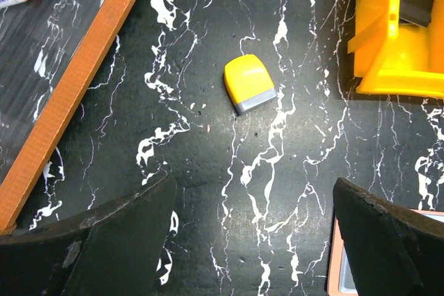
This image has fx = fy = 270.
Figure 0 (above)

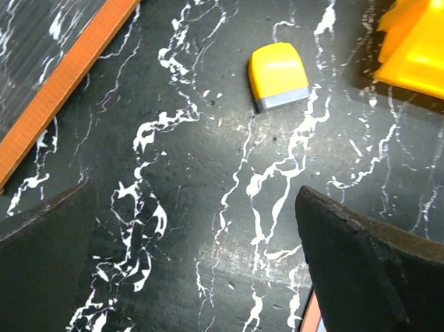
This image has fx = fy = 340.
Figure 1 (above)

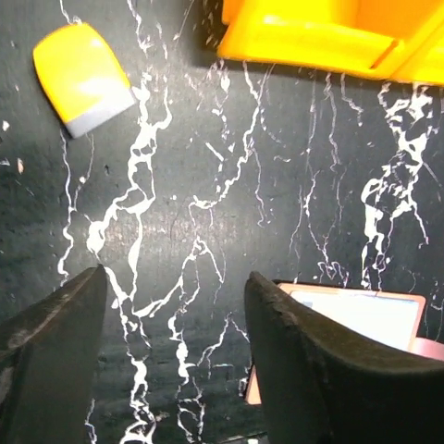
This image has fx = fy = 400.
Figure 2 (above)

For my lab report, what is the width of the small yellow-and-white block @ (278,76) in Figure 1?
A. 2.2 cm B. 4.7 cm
B. 4.7 cm
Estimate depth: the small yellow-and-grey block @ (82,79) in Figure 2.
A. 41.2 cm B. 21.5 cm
B. 21.5 cm
